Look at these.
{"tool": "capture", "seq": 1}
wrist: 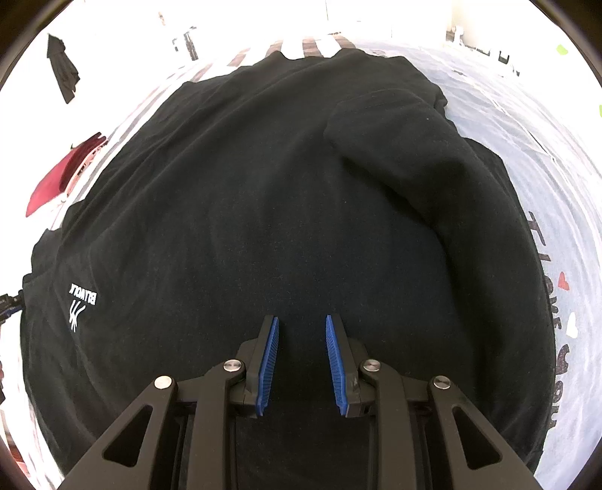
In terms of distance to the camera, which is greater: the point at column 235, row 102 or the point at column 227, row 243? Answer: The point at column 235, row 102.
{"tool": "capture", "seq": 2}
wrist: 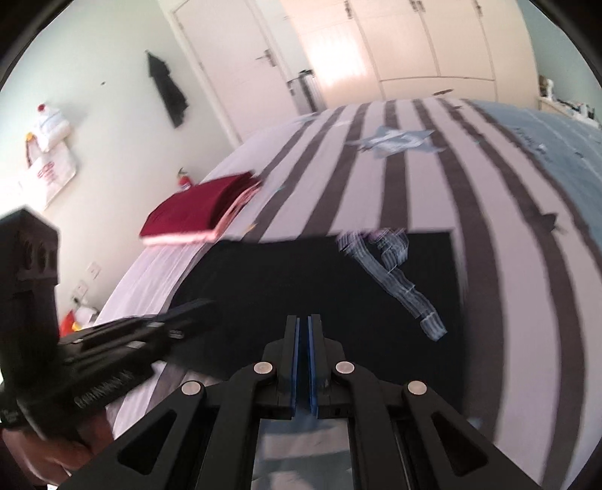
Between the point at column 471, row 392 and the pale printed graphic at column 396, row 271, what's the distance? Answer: 12.3 cm.
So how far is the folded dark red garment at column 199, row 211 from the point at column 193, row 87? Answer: 224.5 cm.
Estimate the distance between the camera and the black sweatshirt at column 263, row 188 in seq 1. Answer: 16.8 cm.
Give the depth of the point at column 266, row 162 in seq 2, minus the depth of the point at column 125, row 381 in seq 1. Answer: 42.7 cm.
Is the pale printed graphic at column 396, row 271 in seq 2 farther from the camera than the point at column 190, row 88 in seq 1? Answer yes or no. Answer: No.
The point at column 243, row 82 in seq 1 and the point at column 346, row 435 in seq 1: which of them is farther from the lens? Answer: The point at column 243, row 82 in seq 1.
